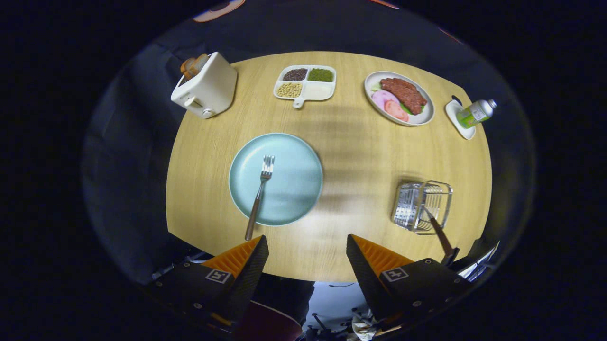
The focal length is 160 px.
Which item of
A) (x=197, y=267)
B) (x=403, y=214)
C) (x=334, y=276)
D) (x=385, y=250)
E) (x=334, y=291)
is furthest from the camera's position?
(x=334, y=291)

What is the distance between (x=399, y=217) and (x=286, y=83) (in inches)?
17.99

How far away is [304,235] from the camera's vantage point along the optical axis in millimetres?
311

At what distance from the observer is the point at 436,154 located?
0.290 meters

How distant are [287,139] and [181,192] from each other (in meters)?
0.387

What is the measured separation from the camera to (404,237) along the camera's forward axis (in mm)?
281

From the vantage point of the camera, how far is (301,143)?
1.014ft

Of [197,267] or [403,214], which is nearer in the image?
[197,267]

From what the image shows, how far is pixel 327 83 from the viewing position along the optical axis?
331 millimetres

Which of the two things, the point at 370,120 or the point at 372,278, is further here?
the point at 370,120

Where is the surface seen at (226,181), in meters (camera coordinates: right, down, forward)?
(-0.200, 0.014, 0.346)

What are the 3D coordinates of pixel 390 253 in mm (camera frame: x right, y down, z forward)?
(63, 67, 93)

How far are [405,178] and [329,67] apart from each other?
15.62 inches

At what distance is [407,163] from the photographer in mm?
299

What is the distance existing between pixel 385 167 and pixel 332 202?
0.470 ft

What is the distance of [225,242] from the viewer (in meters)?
0.336

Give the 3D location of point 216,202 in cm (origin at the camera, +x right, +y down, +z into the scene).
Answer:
(-23.3, 7.7, 34.6)

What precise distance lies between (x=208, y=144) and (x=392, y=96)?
51.2cm

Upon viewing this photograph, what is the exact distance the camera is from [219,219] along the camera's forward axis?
0.342 meters

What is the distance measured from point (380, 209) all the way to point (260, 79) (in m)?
0.524

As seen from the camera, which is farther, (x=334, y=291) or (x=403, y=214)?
(x=334, y=291)

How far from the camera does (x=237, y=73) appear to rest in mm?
388

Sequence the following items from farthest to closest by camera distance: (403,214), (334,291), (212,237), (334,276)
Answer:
(334,291) → (212,237) → (334,276) → (403,214)
